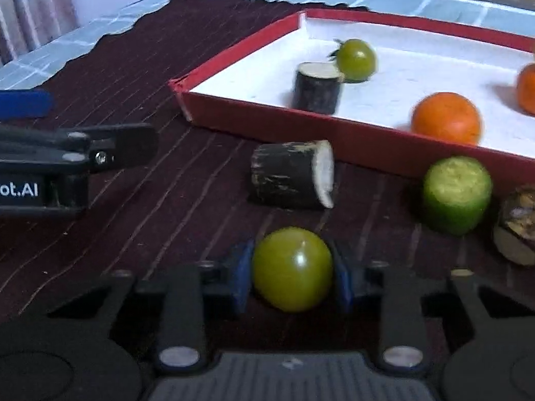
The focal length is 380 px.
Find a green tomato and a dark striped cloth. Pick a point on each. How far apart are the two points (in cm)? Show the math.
Green tomato: at (356, 60), depth ≈ 29.0 cm
Dark striped cloth: at (182, 207), depth ≈ 21.1 cm
Offset in the image plane ≈ 15.4 cm
Depth offset = 29.0 - 21.1 = 7.9 cm
Straight-line distance = √(offset in the image plane² + depth offset²) = √(15.4² + 7.9²) = 17.3 cm
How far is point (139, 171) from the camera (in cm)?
24.7
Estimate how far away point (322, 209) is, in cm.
19.3
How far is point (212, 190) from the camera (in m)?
0.220
